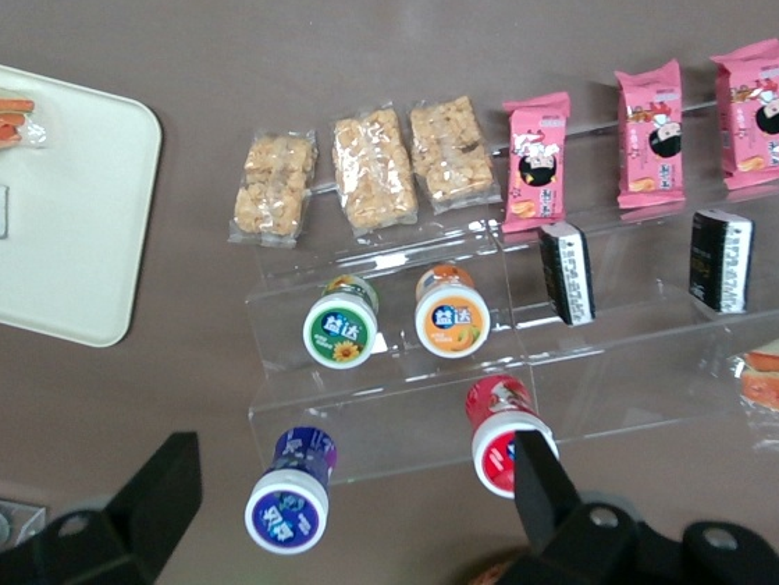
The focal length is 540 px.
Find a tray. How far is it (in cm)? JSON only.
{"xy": [63, 259], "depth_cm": 56.7}
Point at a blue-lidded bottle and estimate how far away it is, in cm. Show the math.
Location: (288, 504)
Opposite edges: (279, 555), (300, 427)
Apparent size = √((300 - 279)² + (555 - 427)²) = 130 px
Real size ≈ 9.3 cm
Distance from the camera = focal length × real size / apparent size = 540 × 9.3 / 130 = 38.6 cm
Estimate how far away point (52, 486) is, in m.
0.61
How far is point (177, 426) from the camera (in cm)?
60.0
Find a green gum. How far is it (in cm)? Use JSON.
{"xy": [341, 334], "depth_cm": 39.9}
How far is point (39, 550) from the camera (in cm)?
9.1
